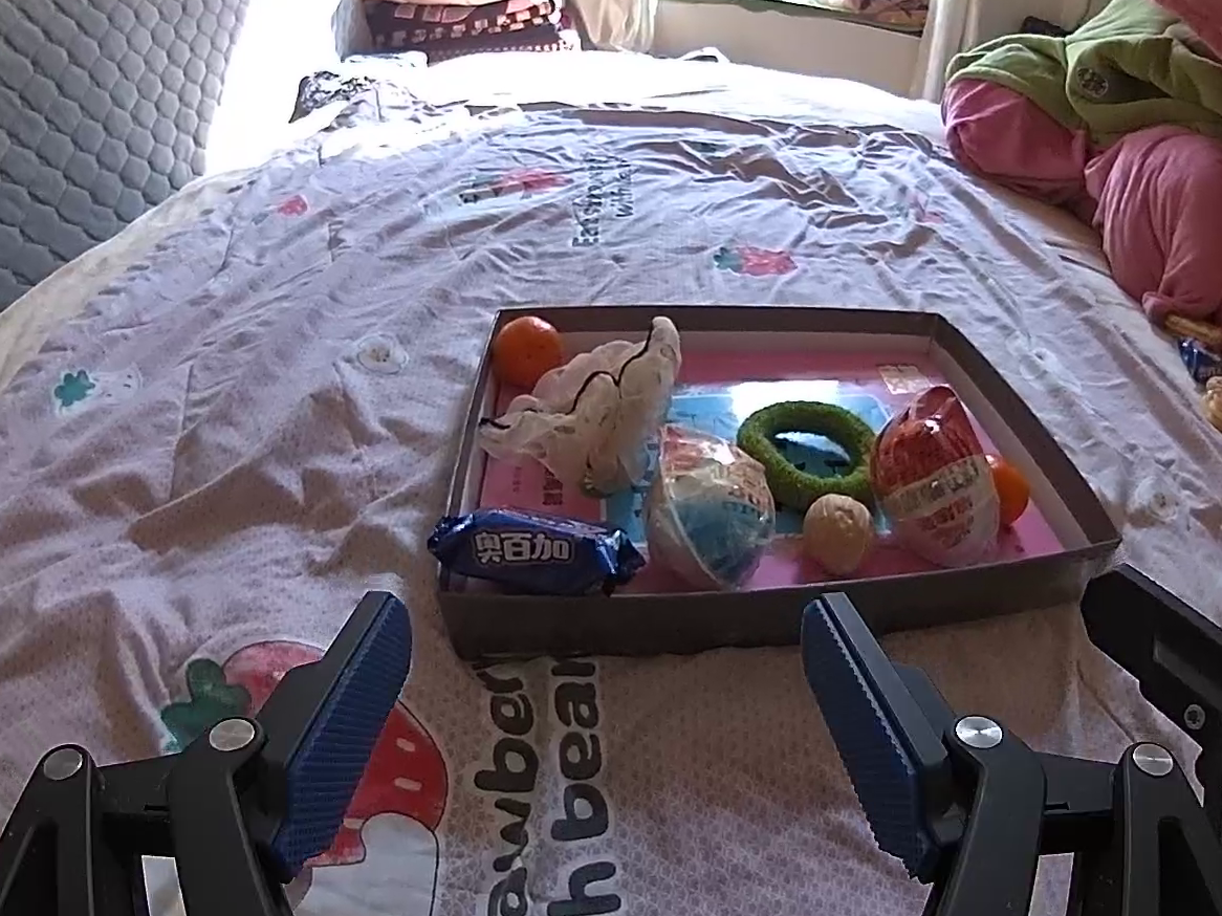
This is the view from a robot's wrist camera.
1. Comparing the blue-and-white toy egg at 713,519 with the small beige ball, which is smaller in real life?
the small beige ball
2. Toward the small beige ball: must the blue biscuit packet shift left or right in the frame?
right
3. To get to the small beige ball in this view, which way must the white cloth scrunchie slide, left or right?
right
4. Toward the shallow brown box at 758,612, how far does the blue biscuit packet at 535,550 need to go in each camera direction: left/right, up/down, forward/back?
7.9 cm right, 2.6 cm down, 1.2 cm forward
